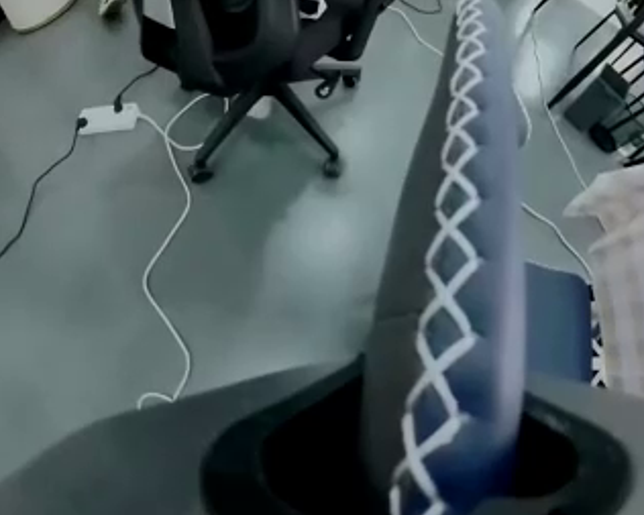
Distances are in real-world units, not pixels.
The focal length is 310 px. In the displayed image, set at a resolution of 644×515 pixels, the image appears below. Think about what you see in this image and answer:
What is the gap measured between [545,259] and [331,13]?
102.8 centimetres

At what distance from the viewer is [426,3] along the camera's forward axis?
1256 millimetres

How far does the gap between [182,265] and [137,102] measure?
2.001ft

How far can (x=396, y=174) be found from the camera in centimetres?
95.5

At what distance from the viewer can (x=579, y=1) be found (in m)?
1.573

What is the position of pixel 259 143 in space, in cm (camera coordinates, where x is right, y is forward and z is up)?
(-20.8, 95.6, 35.3)

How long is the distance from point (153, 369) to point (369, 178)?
81.3 centimetres

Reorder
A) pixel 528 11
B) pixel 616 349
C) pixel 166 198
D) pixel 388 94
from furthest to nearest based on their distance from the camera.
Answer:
1. pixel 528 11
2. pixel 388 94
3. pixel 166 198
4. pixel 616 349

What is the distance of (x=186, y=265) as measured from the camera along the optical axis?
0.857 meters

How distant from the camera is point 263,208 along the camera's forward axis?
0.904 metres

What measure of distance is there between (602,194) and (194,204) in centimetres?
105.9

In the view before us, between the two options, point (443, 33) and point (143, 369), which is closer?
point (143, 369)

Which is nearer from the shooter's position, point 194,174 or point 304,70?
point 304,70

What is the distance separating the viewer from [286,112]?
99.1 cm

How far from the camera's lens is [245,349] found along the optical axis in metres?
0.813

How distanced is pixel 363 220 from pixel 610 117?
1.444m

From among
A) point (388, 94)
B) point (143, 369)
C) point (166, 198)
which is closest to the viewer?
point (143, 369)

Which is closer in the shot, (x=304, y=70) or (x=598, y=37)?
(x=304, y=70)

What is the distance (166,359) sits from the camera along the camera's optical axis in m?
0.799

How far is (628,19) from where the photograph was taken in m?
0.875

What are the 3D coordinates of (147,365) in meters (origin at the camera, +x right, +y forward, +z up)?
(-0.457, 0.792, -0.282)

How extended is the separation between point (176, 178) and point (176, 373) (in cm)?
53.9

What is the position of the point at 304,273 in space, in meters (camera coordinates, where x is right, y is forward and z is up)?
(-0.048, 0.865, -0.045)
